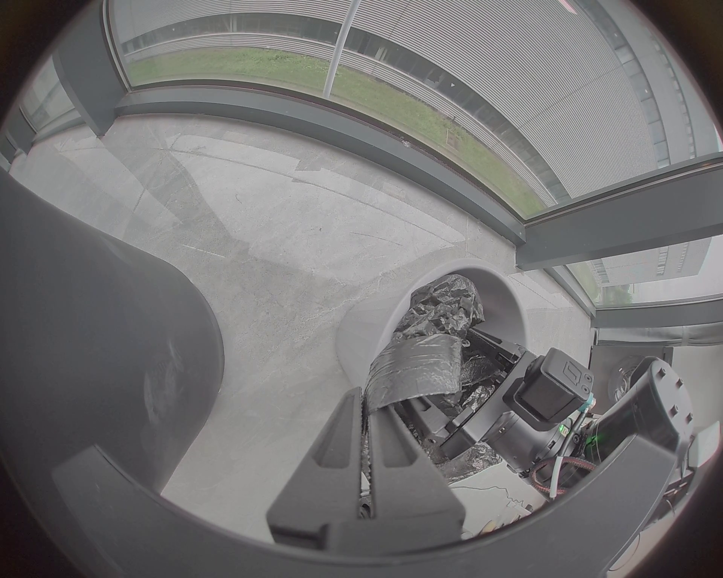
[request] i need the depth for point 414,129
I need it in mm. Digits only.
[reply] 367
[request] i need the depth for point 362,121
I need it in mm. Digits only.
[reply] 359
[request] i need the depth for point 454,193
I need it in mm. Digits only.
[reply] 443
